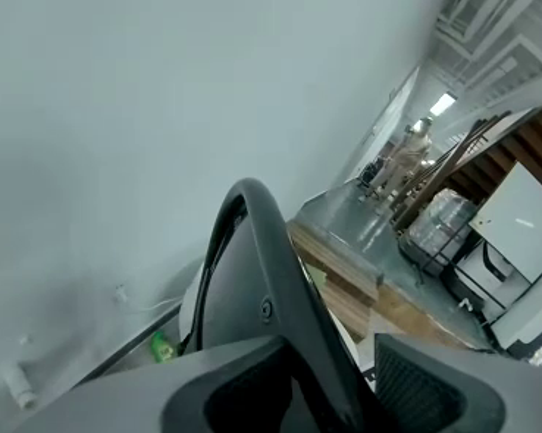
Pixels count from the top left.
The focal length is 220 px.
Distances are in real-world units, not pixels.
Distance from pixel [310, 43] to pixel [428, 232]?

around 2.68 m

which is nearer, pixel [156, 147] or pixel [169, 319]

pixel [156, 147]

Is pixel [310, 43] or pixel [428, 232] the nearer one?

pixel [310, 43]

